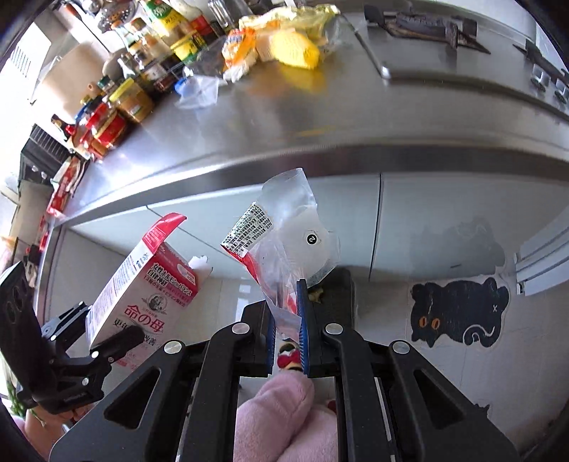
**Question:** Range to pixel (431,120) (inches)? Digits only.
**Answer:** 5.3

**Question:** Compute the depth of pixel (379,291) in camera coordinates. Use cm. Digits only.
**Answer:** 82.6

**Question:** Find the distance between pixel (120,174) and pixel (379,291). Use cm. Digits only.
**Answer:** 93.2

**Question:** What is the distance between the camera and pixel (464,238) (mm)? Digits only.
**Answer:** 336

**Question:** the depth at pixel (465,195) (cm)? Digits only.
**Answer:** 21.2

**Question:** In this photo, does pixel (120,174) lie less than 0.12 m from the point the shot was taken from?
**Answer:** No.

